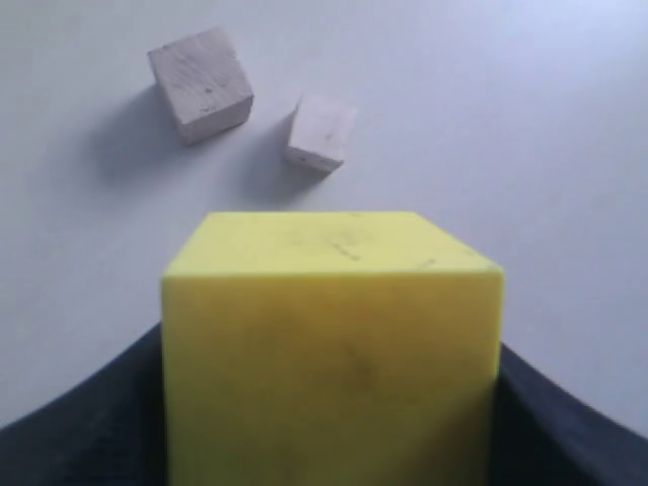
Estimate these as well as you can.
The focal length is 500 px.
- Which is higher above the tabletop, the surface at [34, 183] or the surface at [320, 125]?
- The surface at [320, 125].
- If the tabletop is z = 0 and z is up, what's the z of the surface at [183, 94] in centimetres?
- 5.0cm.
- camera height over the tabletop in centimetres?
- 35.8cm.
